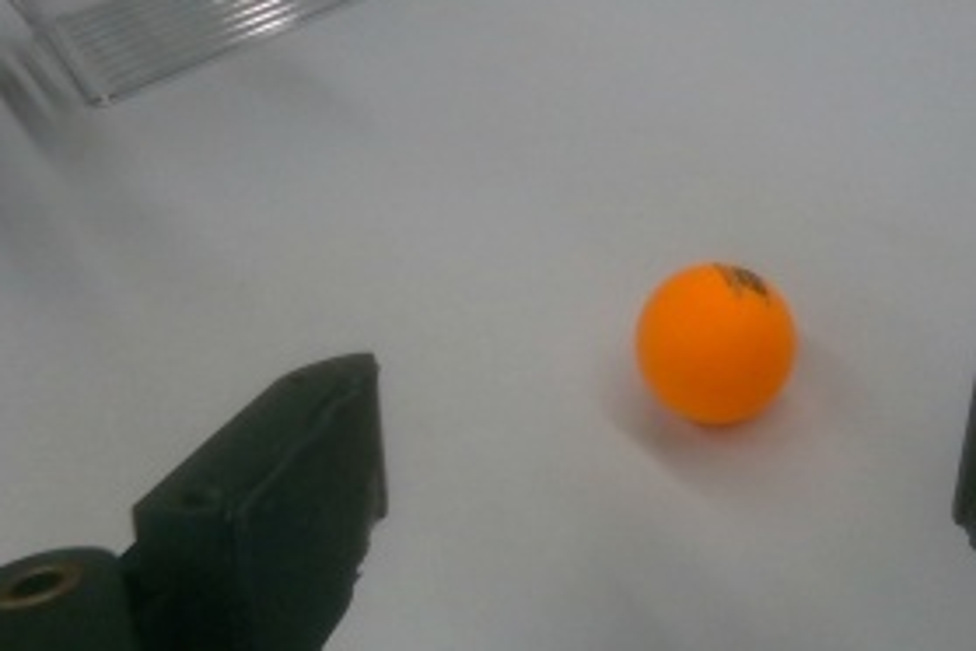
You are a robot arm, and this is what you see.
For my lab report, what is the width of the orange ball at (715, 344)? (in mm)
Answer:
Roughly 38 millimeters.
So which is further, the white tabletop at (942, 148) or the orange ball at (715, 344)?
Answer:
The white tabletop.
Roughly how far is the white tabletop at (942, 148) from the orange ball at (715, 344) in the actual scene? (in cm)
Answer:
Roughly 15.4 centimeters.
